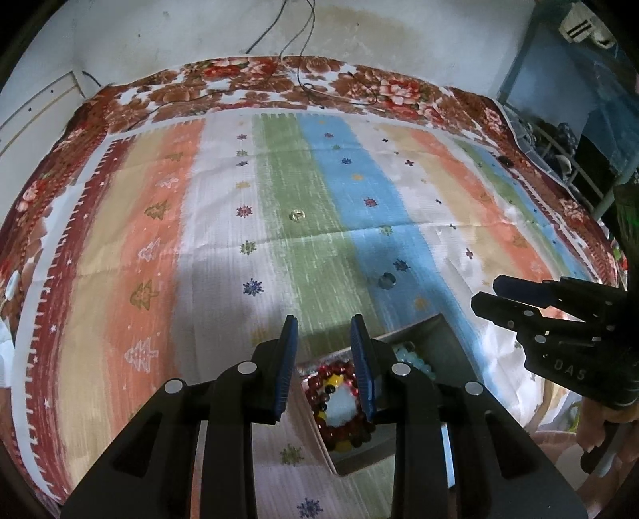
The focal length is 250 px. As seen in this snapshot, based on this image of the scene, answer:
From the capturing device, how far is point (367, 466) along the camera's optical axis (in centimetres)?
16.3

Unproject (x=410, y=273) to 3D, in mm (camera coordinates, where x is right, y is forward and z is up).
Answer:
(113, 307, -13)

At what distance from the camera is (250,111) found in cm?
50.4

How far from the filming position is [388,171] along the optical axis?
43.1 centimetres

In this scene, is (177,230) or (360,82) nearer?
(177,230)

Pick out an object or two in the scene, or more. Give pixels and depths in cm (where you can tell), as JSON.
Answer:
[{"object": "small gold ring", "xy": [296, 216]}, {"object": "floral blanket", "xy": [248, 76], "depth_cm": 63.2}, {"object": "blue metal rack", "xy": [586, 174]}, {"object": "striped cloth", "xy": [224, 224], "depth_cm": 29.8}, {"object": "silver ring", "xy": [386, 280]}, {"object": "grey open box", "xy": [435, 339], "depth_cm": 20.9}]

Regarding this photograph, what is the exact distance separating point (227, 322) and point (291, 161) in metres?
0.298

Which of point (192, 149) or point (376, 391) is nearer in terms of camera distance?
point (376, 391)

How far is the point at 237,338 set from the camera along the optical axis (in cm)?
22.0

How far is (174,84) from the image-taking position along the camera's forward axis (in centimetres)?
54.6

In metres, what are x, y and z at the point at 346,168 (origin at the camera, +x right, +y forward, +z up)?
(0.041, 0.415, 0.170)

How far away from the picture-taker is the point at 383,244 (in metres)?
0.326

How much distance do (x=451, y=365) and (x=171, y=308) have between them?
0.285 meters

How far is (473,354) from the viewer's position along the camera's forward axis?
0.244 meters

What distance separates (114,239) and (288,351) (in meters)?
0.327

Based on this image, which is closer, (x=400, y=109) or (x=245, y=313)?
(x=245, y=313)

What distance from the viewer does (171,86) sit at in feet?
1.756

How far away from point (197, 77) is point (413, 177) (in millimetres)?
801
